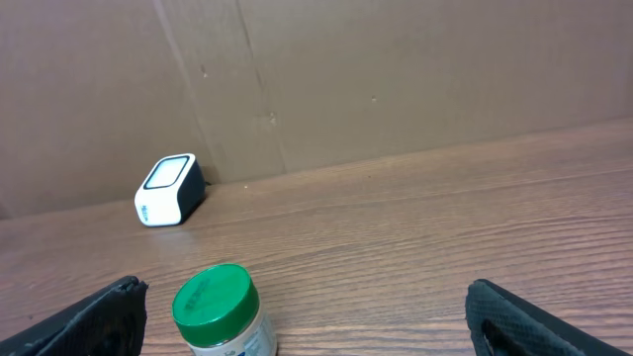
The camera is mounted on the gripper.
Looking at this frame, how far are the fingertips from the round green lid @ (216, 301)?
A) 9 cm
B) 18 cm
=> B
